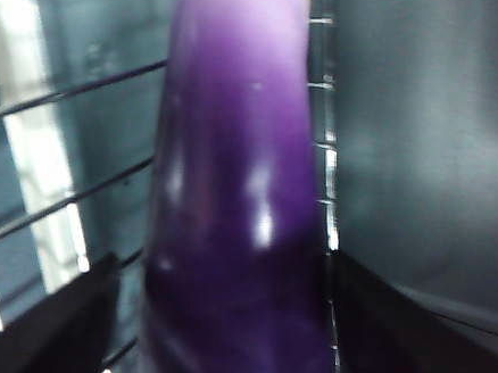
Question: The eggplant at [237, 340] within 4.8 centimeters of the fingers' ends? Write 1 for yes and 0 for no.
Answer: 1

